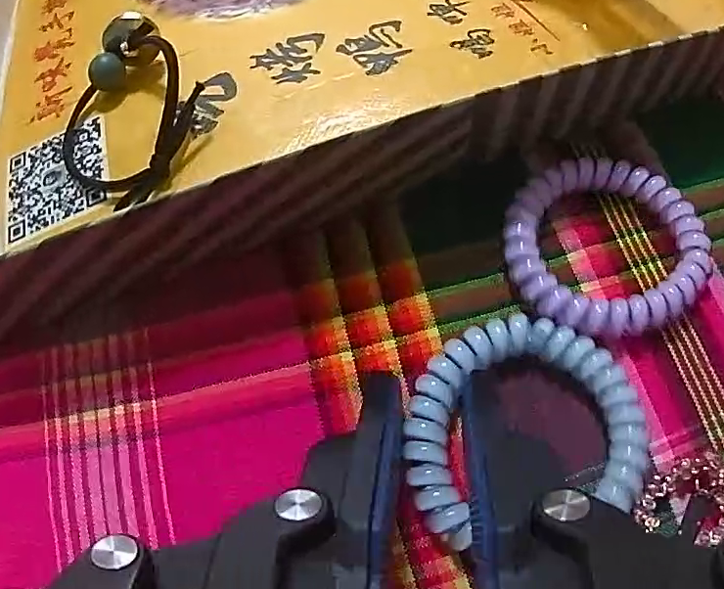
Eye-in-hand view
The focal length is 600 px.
### does pixel (517, 58) sit closer to the lens than pixel (365, 443) does
nope

### Which is more close to camera, pixel (312, 47) or pixel (246, 586)?
pixel (246, 586)

### How far does pixel (384, 217) lie from the point of view of this shot?
~15.3 cm

### Estimate the camera's range to pixel (487, 199).
~15.3 cm

### Between pixel (487, 199) and pixel (384, 217), what's the distance?
~2.7 cm

